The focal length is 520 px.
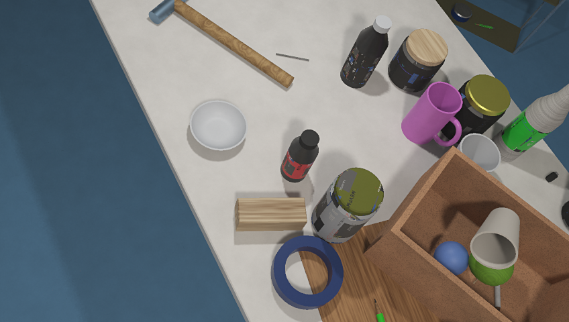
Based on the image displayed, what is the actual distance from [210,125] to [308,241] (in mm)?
269

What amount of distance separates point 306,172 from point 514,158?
0.435 meters

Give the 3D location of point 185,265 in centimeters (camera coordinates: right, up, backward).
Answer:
(-29.1, -30.7, -153.6)

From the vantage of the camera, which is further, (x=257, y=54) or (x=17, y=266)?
(x=17, y=266)

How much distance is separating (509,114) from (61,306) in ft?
4.020

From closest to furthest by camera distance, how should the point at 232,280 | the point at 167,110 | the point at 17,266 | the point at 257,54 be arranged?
the point at 232,280, the point at 167,110, the point at 257,54, the point at 17,266

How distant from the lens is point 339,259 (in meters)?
0.830

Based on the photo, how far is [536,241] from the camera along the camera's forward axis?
86.9 cm

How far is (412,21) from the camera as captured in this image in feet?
3.755

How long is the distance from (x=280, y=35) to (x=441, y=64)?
31.8 centimetres

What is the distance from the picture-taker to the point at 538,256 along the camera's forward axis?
2.918 feet

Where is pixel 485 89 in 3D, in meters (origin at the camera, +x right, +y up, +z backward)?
(0.360, 0.128, -0.936)

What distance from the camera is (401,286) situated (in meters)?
0.855

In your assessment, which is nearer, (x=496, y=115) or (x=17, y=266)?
(x=496, y=115)

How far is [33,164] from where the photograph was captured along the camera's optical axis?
62.10 inches

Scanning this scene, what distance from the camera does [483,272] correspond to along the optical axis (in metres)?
0.808

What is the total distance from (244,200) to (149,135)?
3.169ft

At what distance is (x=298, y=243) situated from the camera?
827mm

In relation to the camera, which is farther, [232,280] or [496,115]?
[496,115]

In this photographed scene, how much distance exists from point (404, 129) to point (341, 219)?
0.301 metres

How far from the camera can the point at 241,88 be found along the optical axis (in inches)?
38.21

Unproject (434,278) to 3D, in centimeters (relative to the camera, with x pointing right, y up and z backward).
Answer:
(22.3, -17.5, -77.5)

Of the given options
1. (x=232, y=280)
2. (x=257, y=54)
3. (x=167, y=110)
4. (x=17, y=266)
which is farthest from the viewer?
(x=17, y=266)
